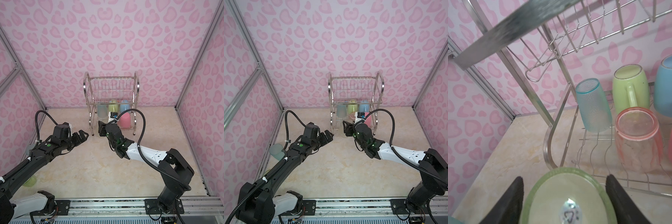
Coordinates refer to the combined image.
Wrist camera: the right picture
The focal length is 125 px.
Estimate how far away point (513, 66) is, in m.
0.193
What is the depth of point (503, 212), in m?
0.065
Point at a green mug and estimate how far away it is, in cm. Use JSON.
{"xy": [629, 89], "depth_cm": 26.1}
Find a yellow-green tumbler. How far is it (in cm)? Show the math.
Position in the image: (565, 198)
Opposite edges: (528, 195), (607, 195)
Size in pixels = 607 - 528 = 79 px
Actual size ≈ 5.2 cm
Distance from the camera = focal length · actual size / size in pixels = 125 · 5.2 / 79 = 8.2 cm
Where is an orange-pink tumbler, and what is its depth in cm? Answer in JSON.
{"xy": [637, 139], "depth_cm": 19.0}
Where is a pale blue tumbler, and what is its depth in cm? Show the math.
Position in the image: (594, 105)
Opposite edges: (585, 79), (601, 131)
Size in pixels = √((601 - 585)² + (131 - 79)²) = 54 px
Actual size ≈ 12.9 cm
Distance from the camera = focal length · actual size / size in pixels = 125 · 12.9 / 54 = 29.9 cm
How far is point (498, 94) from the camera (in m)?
0.671
